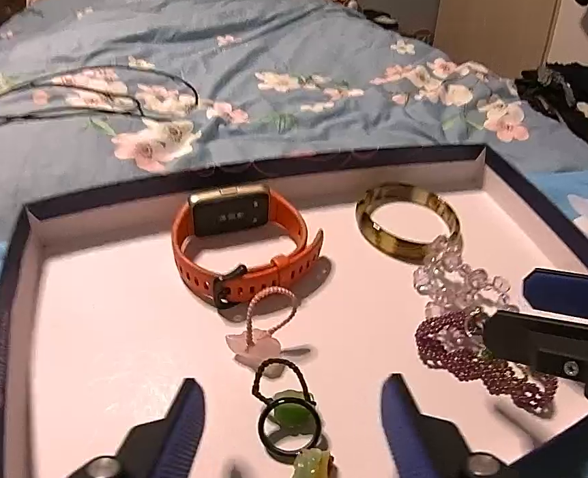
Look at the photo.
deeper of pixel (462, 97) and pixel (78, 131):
pixel (462, 97)
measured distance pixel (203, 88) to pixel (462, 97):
47.1 centimeters
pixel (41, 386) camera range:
14.5 centimeters
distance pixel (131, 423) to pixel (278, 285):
8.7 centimeters
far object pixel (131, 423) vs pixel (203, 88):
pixel (203, 88)
